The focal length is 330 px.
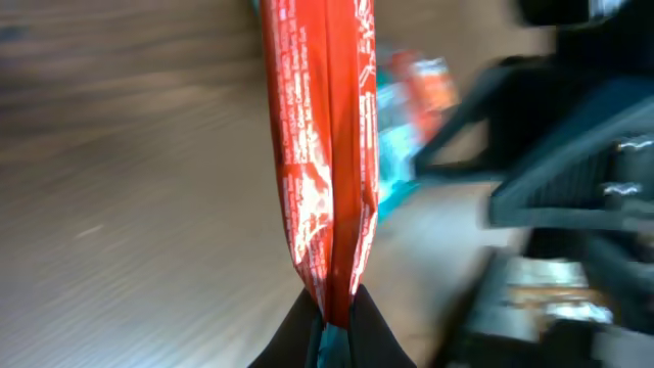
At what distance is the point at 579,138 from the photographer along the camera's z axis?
0.12 metres

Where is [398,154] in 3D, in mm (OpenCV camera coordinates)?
(82, -36, 400)

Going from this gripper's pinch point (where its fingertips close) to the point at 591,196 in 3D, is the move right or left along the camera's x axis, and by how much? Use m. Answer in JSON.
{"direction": "right", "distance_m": 0.114}

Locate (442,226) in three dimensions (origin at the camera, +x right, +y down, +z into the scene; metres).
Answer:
(0.171, 0.063, 0.499)

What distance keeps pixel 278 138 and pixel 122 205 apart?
20.3cm

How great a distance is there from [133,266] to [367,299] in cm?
20.7

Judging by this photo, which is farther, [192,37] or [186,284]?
[192,37]

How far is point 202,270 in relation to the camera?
0.26 metres

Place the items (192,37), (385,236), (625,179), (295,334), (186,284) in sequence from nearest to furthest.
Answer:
(295,334)
(625,179)
(186,284)
(192,37)
(385,236)

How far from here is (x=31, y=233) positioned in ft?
0.64

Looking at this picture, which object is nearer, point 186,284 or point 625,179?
point 625,179

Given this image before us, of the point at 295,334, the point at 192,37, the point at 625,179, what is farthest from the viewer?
the point at 192,37

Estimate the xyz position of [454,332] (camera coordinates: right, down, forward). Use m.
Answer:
(0.163, 0.194, 0.432)

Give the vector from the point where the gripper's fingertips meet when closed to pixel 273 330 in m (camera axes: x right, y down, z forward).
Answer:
(-0.048, 0.092, 0.191)

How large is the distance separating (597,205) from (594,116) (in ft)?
0.14

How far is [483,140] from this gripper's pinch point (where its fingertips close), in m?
0.14

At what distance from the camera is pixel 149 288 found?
23.0 cm

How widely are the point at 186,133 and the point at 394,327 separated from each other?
1.010 ft

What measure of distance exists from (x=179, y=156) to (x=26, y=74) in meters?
0.10

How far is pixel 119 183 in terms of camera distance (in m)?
0.23

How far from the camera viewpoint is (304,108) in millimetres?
75

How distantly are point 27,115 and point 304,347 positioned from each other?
24.4cm

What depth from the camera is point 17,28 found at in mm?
211

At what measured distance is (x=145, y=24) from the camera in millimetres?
265

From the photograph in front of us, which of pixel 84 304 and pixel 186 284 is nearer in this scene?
pixel 84 304

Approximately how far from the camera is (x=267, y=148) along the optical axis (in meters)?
0.32

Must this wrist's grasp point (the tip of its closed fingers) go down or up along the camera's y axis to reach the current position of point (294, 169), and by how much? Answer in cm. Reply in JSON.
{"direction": "up", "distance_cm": 3.7}
